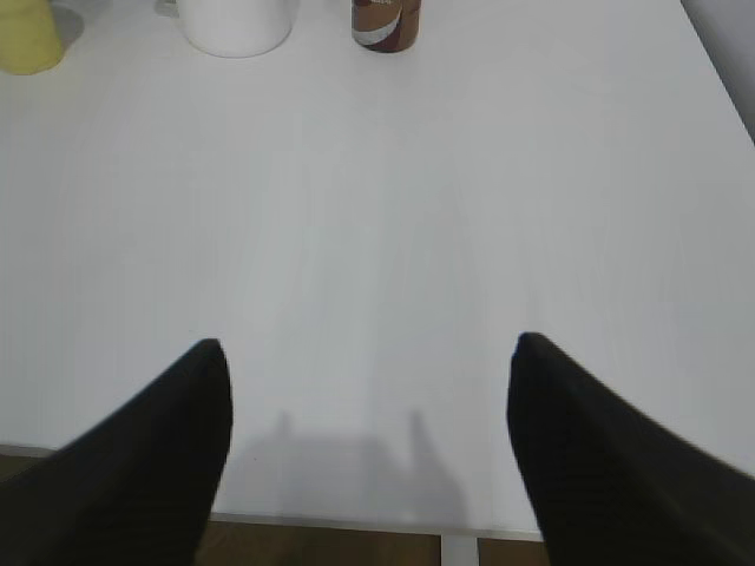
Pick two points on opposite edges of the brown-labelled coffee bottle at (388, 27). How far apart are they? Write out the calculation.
Physical size: about 5.3 cm
Opposite edges: (352, 27), (419, 27)
Size in pixels = 419 - 352 = 67 px
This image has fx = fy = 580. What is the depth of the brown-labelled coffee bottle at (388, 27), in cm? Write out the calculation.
Distance = focal length * physical size / size in pixels = 580 * 5.3 / 67 = 45.9 cm
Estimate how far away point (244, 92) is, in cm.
42.9
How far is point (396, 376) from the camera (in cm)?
30.4
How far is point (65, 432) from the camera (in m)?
0.283
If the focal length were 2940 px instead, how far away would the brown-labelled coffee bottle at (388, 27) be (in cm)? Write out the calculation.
Distance = focal length * physical size / size in pixels = 2940 * 5.3 / 67 = 232.6 cm
